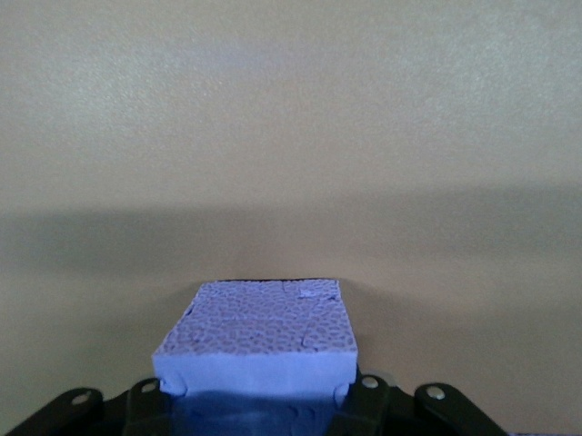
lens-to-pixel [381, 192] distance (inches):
6.1
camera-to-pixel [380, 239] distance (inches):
6.3
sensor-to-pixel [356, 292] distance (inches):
6.5
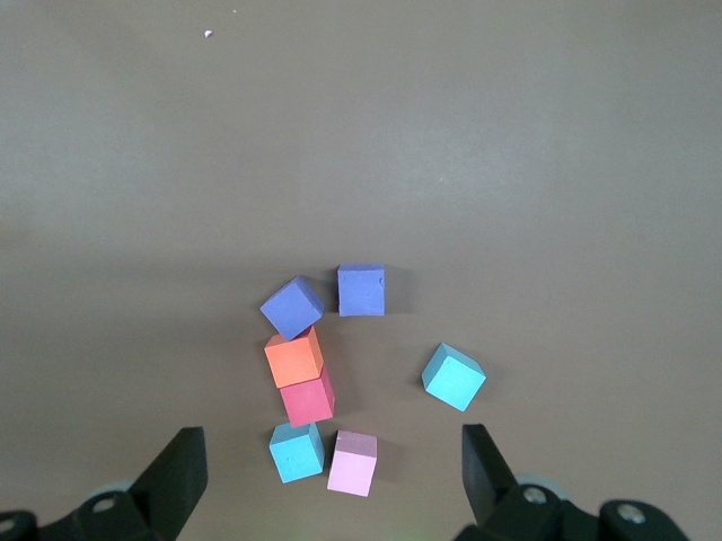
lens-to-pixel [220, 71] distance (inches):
23.0
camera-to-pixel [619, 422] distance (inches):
25.3
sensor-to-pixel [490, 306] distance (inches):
24.6
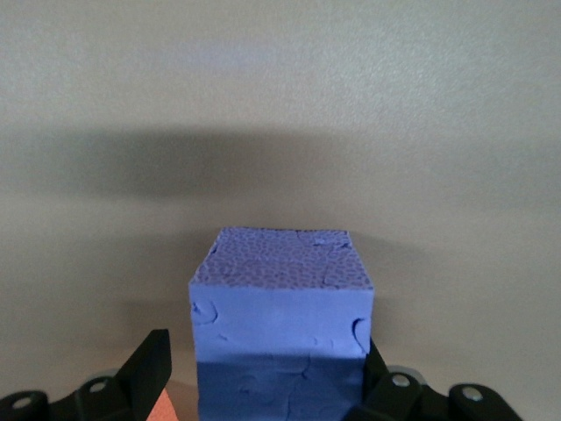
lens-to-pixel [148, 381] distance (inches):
5.0
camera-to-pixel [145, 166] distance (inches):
6.1
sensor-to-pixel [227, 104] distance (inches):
5.8
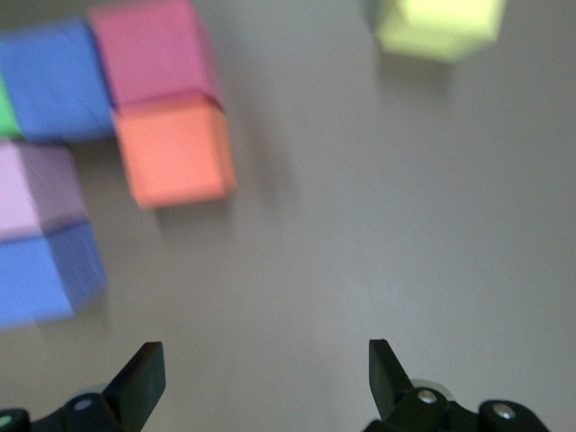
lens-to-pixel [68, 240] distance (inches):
10.6
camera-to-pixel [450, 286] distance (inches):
12.4
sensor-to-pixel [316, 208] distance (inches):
11.7
